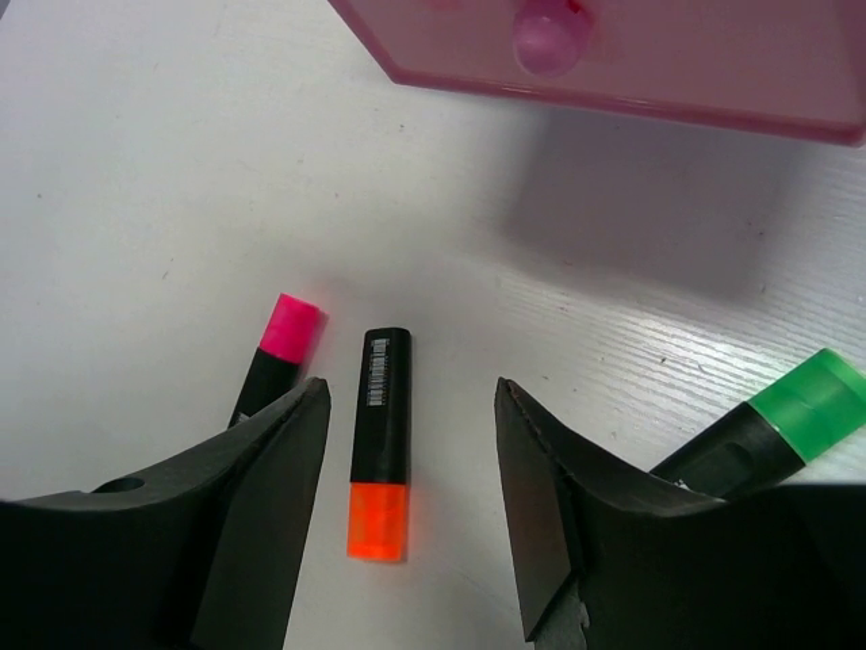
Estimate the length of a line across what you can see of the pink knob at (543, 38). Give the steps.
Actual size ~ 1.9 cm
Edge pixels: (513, 38), (589, 38)
Apparent size = 589 - 513 = 76 px
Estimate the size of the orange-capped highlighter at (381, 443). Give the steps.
Actual size ~ 10.4 cm
Edge pixels: (376, 559), (386, 328)
Apparent size = sqrt((386 - 376)**2 + (559 - 328)**2) = 231 px
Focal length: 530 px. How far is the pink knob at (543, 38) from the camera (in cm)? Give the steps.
Distance from the camera = focal length * actual size / apparent size = 530 * 1.9 / 76 = 13.2 cm
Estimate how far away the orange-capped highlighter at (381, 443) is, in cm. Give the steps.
Distance from the camera = focal length * actual size / apparent size = 530 * 10.4 / 231 = 23.9 cm
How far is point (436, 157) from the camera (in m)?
0.28
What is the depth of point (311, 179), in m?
0.32
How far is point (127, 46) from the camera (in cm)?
44.8
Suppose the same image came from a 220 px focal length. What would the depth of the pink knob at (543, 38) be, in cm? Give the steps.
Distance from the camera = focal length * actual size / apparent size = 220 * 1.9 / 76 = 5.5 cm
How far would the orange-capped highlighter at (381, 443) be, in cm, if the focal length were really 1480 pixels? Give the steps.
Distance from the camera = focal length * actual size / apparent size = 1480 * 10.4 / 231 = 66.6 cm
